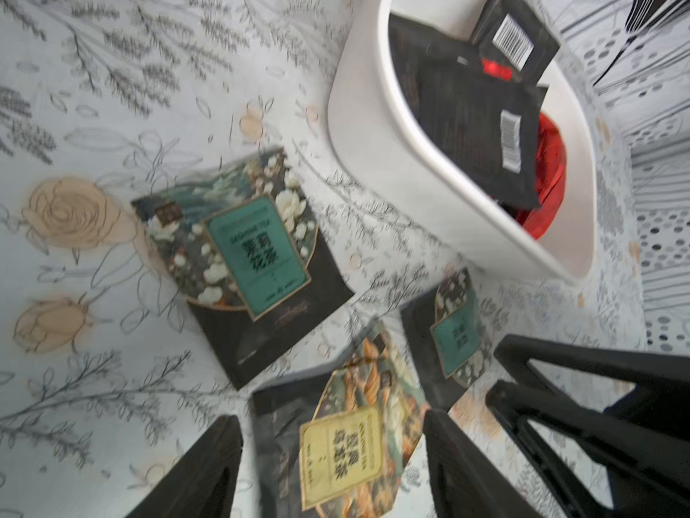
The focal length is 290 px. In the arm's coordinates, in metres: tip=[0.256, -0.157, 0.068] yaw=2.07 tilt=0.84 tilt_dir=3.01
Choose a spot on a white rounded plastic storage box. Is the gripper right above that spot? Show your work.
White rounded plastic storage box: pixel (401, 180)
Spot straight below the gripper: (264, 391)
Gap right in the picture ≈ 0.064 m
Gap up in the picture ≈ 0.103 m
Picture right, in the arm's axes = (cos(yaw), sin(yaw)) = (cos(2.07), sin(2.07)) = (-0.479, 0.878)
Picture up, in the arm's axes = (-sin(yaw), cos(yaw)) = (-0.878, -0.479)
Move = gap right · picture right + gap up · picture up = 0.064 · (-0.479, 0.878) + 0.103 · (-0.878, -0.479) = (-0.121, 0.007) m
Target = tip + move = (0.256, -0.157) + (-0.121, 0.007) = (0.135, -0.150) m
Distance to move = √((-0.121)² + 0.007²) = 0.121 m
Lined up (within 0.02 m)? 0.121 ≥ 0.02, so no
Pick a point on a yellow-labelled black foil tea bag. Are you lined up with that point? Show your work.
Yellow-labelled black foil tea bag: pixel (341, 453)
Spot straight below the gripper: (264, 391)
Gap right in the picture ≈ 0.043 m
Gap up in the picture ≈ -0.034 m
Picture right, in the arm's axes = (cos(yaw), sin(yaw)) = (cos(2.07), sin(2.07)) = (-0.479, 0.878)
Picture up, in the arm's axes = (-sin(yaw), cos(yaw)) = (-0.878, -0.479)
Move = gap right · picture right + gap up · picture up = 0.043 · (-0.479, 0.878) + (-0.034) · (-0.878, -0.479) = (0.009, 0.054) m
Target = tip + move = (0.256, -0.157) + (0.009, 0.054) = (0.265, -0.103) m
Distance to move = √(0.009² + 0.054²) = 0.055 m
Lined up (within 0.02 m)? 0.055 ≥ 0.02, so no
